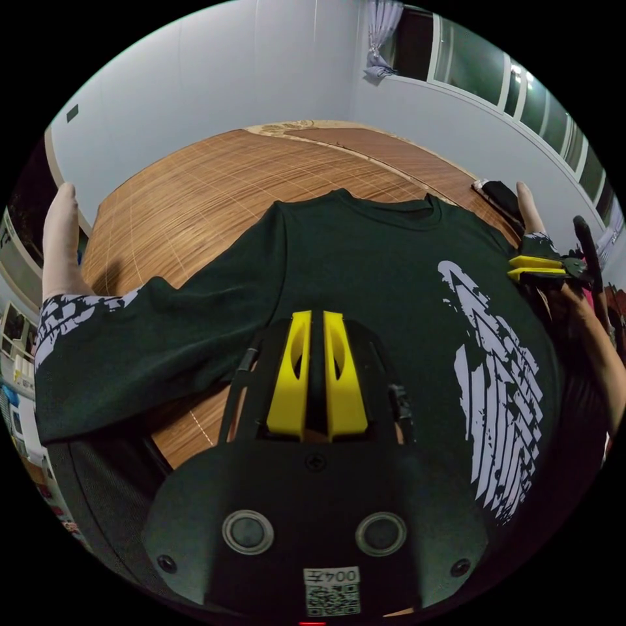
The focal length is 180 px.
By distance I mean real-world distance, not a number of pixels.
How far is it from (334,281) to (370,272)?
0.051 metres

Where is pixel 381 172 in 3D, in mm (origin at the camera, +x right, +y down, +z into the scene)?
(174, -395, 386)

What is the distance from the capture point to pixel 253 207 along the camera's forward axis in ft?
0.925

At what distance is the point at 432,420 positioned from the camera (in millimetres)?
151

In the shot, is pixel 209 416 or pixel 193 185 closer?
pixel 209 416

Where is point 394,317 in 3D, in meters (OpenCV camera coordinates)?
(0.089, -0.001, 0.198)

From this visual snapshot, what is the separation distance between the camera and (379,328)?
192 mm

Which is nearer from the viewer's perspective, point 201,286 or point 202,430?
point 202,430

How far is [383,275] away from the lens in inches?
8.76

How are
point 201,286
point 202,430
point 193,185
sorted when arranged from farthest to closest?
1. point 193,185
2. point 201,286
3. point 202,430

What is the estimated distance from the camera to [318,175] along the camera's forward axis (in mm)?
345

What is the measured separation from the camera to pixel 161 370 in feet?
0.349

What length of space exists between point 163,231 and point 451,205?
63.9 cm

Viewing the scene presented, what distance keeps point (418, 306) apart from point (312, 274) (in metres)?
0.136

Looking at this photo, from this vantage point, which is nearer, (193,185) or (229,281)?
(229,281)

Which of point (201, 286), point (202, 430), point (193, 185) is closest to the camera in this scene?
point (202, 430)

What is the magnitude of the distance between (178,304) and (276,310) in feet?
0.370

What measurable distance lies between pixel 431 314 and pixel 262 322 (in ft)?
0.653

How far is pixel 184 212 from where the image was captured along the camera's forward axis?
28.2 cm

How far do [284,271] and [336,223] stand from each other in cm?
12.1

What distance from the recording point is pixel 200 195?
311mm

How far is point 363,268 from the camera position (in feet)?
0.737

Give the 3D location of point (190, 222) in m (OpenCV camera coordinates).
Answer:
(-0.234, -0.177, 0.265)
